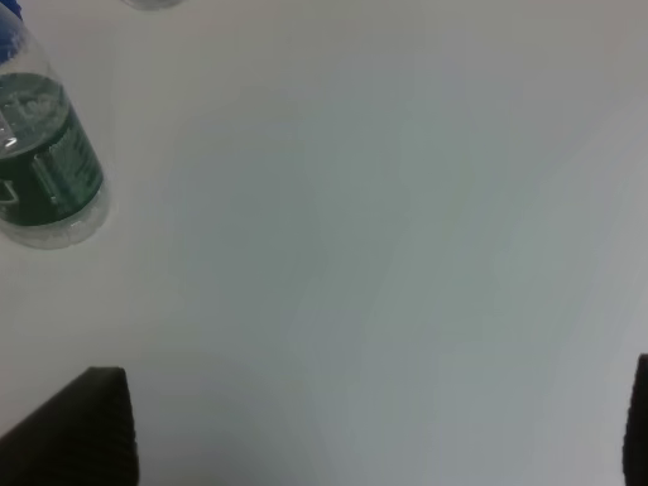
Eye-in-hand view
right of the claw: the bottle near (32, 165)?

No

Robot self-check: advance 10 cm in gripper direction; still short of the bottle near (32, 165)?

Yes

